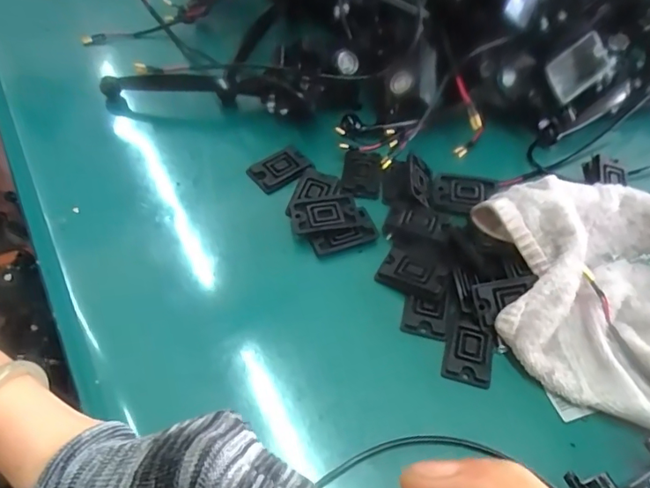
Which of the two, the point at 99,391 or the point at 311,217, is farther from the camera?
the point at 311,217

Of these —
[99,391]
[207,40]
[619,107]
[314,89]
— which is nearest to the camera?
[99,391]

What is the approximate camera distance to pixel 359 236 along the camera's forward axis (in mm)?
389

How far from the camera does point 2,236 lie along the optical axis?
1.31m

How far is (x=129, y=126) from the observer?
50.5cm

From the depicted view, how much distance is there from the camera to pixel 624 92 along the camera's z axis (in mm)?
488

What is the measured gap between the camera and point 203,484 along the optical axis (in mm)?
196

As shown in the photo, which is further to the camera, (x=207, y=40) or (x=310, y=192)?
(x=207, y=40)

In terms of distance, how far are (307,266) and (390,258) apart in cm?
6.7

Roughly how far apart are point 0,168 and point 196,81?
0.88 m

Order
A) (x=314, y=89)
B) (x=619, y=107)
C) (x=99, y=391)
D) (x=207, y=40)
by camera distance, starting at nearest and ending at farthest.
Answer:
1. (x=99, y=391)
2. (x=314, y=89)
3. (x=619, y=107)
4. (x=207, y=40)

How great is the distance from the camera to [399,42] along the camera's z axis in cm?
43.5

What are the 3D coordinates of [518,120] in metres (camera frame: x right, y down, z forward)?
(0.171, -0.109, 0.461)

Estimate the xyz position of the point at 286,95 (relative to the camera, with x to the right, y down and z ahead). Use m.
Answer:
(-0.032, -0.125, 0.448)

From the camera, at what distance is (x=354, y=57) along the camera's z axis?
44.9 centimetres

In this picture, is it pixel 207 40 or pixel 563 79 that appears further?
pixel 207 40

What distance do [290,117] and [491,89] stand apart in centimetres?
17.6

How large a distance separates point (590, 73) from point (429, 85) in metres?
0.14

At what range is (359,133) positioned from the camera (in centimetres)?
45.3

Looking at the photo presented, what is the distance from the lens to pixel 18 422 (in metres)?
0.25

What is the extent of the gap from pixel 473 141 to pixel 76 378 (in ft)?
1.20

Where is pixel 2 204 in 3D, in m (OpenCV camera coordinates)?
(-0.744, -0.088, 1.216)

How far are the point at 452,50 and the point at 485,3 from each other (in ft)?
0.16
